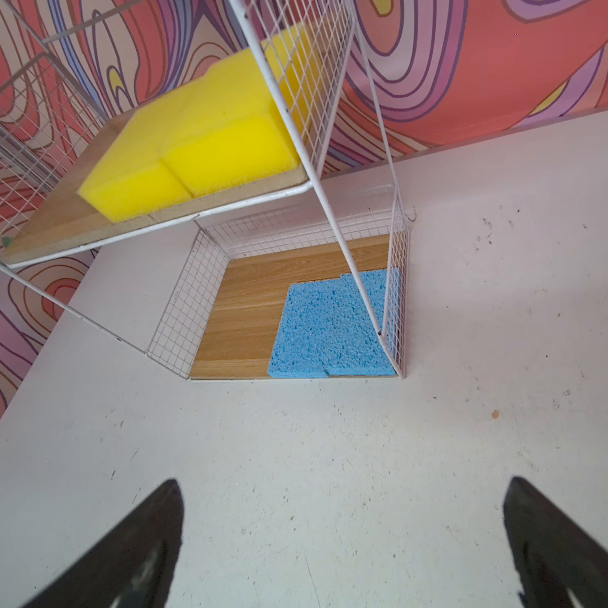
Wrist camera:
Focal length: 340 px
The approach depth from the fingertips to the bottom board seen at (258, 279) is about 16.2 inches.
Compared with the fingertips, the bottom board seen at (258, 279) sits off to the side by 4.5 inches left.
